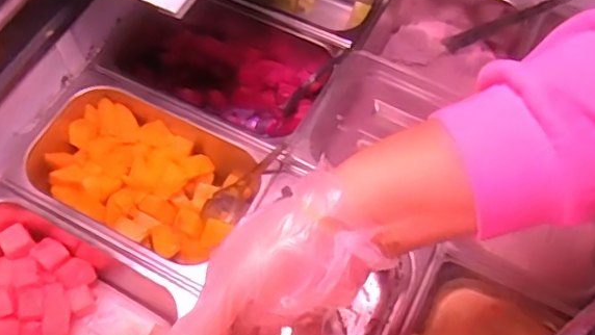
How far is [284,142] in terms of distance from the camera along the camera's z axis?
2.068 feet

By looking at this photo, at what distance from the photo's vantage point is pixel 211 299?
0.327 m

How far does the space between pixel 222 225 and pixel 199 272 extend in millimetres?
103

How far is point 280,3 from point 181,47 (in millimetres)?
146

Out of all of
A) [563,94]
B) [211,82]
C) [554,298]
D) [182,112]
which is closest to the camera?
[563,94]

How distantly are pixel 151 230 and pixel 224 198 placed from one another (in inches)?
3.45

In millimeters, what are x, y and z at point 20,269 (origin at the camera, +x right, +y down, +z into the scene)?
(-285, 105, 588)

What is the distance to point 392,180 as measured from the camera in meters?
0.321

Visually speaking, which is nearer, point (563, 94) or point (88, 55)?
point (563, 94)

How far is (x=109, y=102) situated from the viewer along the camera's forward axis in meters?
0.661

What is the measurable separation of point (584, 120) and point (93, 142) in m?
0.516

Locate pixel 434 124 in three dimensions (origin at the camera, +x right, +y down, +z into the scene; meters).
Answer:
(0.076, -0.024, 0.333)

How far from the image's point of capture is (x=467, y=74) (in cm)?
71.4

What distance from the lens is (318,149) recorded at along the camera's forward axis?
606 millimetres

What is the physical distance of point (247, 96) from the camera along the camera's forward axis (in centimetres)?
72.6

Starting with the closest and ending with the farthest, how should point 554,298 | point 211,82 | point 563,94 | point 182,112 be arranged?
point 563,94 < point 554,298 < point 182,112 < point 211,82

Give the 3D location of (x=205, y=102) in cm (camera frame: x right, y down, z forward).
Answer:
(-11.4, -8.0, 72.2)

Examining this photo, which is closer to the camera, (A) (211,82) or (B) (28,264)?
(B) (28,264)

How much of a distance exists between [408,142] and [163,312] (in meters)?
0.393

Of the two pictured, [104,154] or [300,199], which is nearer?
[300,199]

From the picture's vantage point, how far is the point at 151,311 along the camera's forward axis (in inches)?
24.56

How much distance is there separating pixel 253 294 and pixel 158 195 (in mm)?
351

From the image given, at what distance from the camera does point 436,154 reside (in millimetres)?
322
